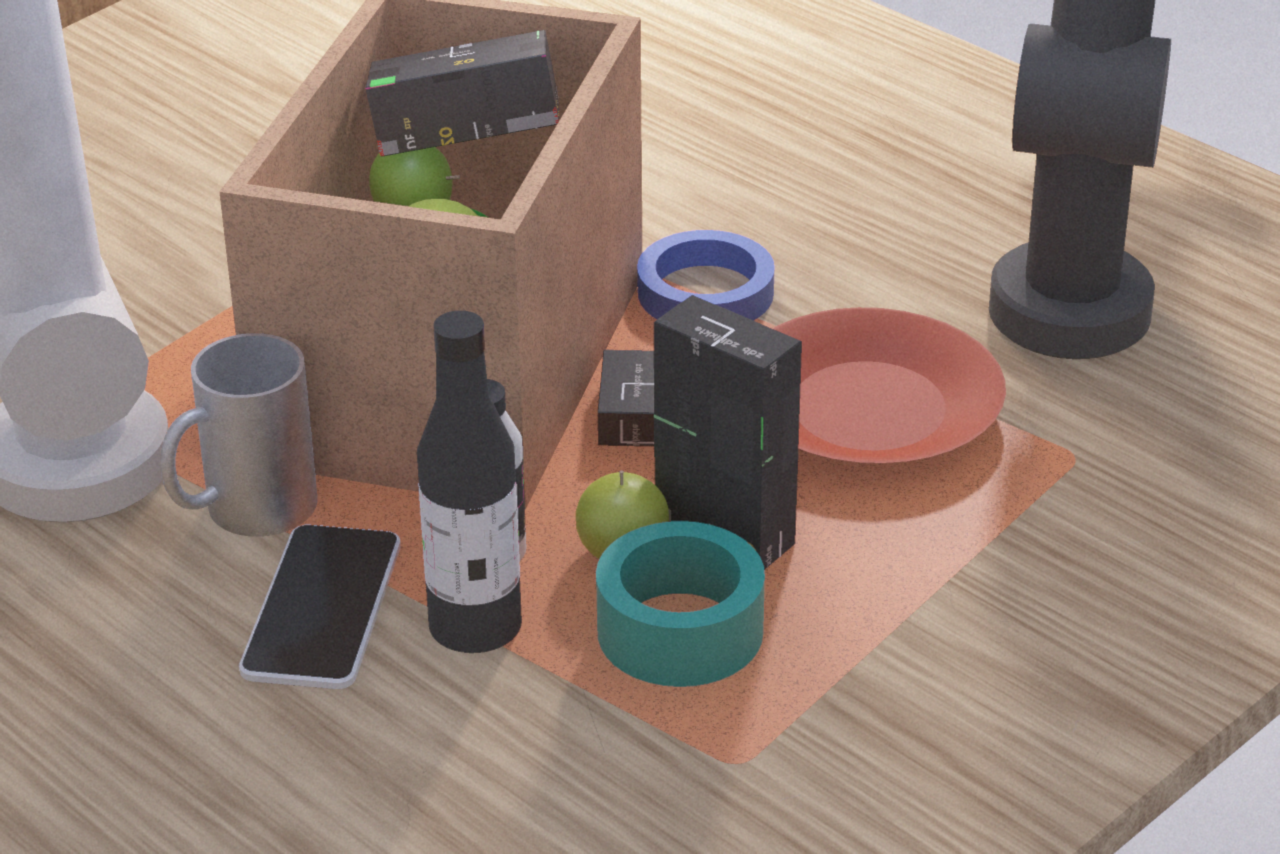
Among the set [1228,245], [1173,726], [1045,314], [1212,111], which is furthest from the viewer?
[1212,111]

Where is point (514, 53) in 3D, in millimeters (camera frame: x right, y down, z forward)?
(-87, -259, 1909)

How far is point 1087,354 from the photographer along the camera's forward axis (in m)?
1.995

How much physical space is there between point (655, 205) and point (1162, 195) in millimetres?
403

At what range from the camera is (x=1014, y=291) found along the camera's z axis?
2011mm

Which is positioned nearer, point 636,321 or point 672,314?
point 672,314

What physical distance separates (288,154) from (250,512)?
9.53 inches

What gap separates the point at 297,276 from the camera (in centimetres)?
180.0

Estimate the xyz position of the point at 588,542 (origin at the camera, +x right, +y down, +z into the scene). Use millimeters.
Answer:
(-34, 75, 1792)

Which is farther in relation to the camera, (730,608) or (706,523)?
(706,523)

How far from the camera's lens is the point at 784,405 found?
5.726 ft

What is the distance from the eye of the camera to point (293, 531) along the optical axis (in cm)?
183.2

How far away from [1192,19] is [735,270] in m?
2.212

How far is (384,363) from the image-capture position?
1.822 meters

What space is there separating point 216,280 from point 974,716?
0.726 m

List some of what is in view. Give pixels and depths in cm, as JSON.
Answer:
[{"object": "bottle", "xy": [468, 499], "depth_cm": 167.0}, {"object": "mug", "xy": [248, 436], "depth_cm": 179.2}]

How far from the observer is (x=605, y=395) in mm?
1918

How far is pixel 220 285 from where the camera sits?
2090 mm
